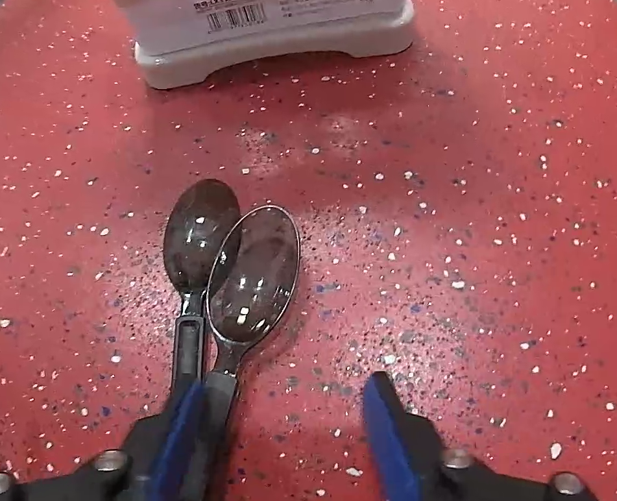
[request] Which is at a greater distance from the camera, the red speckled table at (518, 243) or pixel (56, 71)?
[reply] Pixel (56, 71).
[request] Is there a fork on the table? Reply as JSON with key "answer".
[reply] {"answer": "no"}
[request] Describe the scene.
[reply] Two dark plastic spoons lie side by side, partly overlapping, on a red surface with white and dark speckles. Behind them is the base of a white object with a barcode label. The gripper's black and blue fingers show at the bottom of the view.
